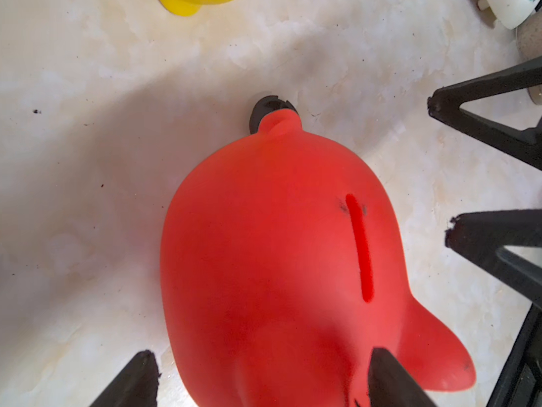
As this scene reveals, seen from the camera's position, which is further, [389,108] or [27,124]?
[389,108]

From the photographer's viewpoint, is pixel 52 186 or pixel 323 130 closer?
pixel 52 186

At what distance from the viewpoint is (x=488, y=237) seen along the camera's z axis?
122mm

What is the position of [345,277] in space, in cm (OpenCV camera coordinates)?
(2.3, 2.1, 10.7)

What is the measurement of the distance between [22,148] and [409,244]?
0.264m

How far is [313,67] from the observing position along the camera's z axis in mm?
242

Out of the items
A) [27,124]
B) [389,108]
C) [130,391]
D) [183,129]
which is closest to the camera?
[130,391]

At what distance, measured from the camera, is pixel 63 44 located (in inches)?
6.33

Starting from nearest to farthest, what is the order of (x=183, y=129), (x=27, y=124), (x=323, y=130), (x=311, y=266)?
(x=311, y=266)
(x=27, y=124)
(x=183, y=129)
(x=323, y=130)

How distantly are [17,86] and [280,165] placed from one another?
0.441 ft

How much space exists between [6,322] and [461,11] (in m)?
0.443

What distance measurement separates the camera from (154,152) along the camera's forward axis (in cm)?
18.0

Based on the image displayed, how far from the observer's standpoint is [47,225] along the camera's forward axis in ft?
0.500

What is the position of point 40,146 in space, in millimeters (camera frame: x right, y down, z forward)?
(-110, -25, 153)

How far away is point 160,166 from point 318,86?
0.427ft

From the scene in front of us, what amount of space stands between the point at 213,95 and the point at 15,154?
0.106m

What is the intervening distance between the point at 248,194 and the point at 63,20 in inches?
5.51

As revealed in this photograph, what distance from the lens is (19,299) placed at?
145mm

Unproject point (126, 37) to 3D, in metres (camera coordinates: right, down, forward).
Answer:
(-0.080, -0.086, 0.177)

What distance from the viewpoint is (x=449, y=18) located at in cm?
33.4

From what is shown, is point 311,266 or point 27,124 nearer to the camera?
point 311,266

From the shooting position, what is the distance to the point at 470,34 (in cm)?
35.1

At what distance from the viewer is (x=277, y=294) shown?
0.332ft
